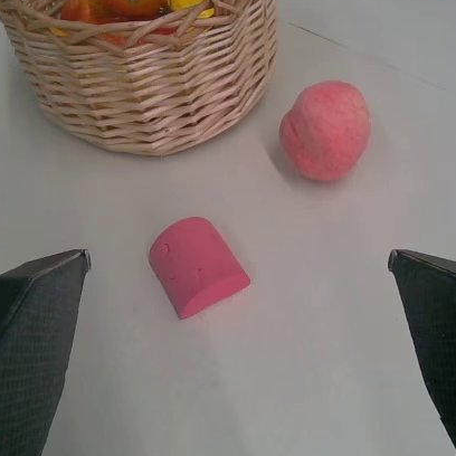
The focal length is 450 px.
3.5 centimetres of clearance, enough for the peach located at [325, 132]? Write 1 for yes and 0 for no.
0
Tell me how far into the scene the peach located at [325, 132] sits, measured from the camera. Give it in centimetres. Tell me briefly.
The camera sees the peach located at [325, 132] at a depth of 28.1 centimetres.
